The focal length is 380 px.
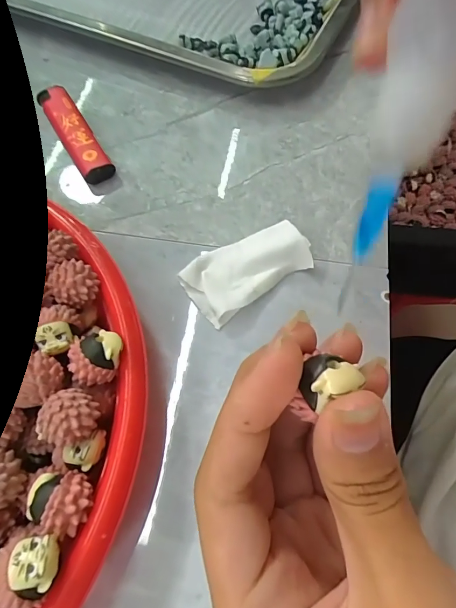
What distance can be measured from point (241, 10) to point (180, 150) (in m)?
0.142

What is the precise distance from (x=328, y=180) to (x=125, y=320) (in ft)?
0.469

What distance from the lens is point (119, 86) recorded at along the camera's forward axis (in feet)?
0.838

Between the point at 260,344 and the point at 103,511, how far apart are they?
3.62 inches

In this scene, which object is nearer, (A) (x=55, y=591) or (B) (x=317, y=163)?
(A) (x=55, y=591)

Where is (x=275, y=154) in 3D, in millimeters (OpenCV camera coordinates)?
(29, -90, 228)

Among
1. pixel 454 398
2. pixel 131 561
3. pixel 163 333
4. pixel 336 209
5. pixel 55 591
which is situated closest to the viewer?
pixel 55 591

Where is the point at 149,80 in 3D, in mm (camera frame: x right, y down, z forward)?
(-53, -151, 257)

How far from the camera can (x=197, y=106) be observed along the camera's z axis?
247mm

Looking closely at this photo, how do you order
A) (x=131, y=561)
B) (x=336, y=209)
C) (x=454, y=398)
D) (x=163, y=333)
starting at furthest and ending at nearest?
(x=454, y=398)
(x=336, y=209)
(x=163, y=333)
(x=131, y=561)

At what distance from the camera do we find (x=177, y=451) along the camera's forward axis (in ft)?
0.522

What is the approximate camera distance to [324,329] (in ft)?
0.594

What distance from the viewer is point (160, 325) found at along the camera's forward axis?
0.183 meters

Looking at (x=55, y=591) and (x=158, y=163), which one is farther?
(x=158, y=163)

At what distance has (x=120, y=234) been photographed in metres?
0.206

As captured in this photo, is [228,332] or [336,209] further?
[336,209]

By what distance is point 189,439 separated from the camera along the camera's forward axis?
0.162 meters

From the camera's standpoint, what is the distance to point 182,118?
24.1 centimetres

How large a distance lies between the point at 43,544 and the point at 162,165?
0.191 meters

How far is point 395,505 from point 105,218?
18.7cm

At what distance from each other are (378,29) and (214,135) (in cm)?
16.1

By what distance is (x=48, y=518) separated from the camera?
0.119 m

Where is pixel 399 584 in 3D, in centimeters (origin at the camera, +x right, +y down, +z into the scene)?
(3.6, 5.9, 7.9)
